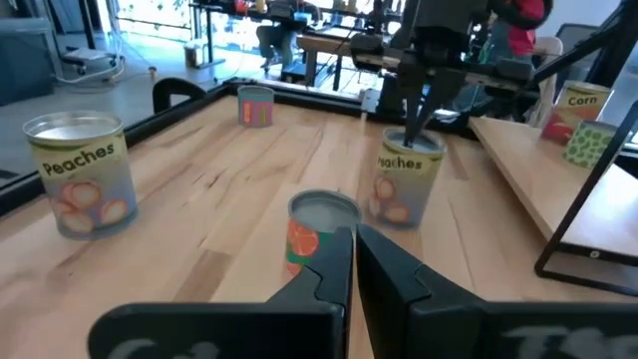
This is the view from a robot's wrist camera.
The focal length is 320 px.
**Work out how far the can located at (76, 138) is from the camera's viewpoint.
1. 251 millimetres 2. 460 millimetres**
1.

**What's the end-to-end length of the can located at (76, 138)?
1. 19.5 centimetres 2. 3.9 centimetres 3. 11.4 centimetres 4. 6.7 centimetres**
3.

